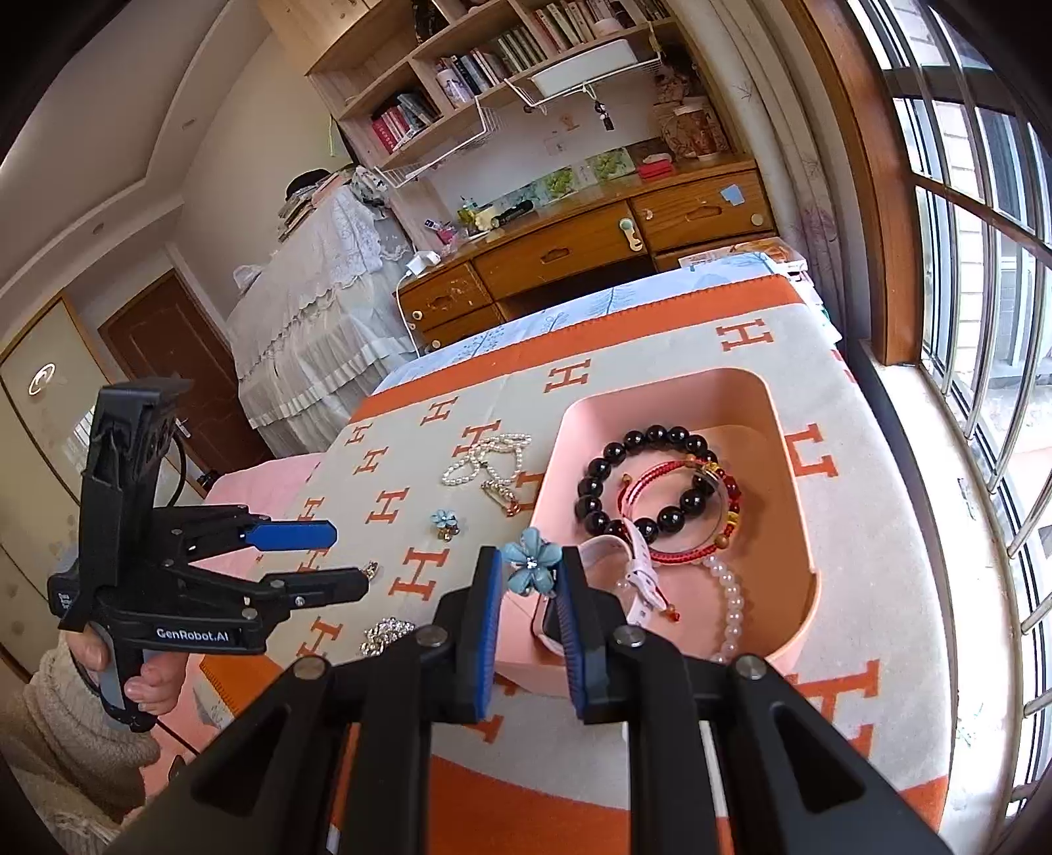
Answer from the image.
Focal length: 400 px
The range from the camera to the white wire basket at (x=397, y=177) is 117 centimetres.
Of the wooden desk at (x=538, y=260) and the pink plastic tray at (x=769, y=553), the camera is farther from the wooden desk.
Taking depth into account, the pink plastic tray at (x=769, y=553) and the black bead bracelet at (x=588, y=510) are 11 centimetres apart.
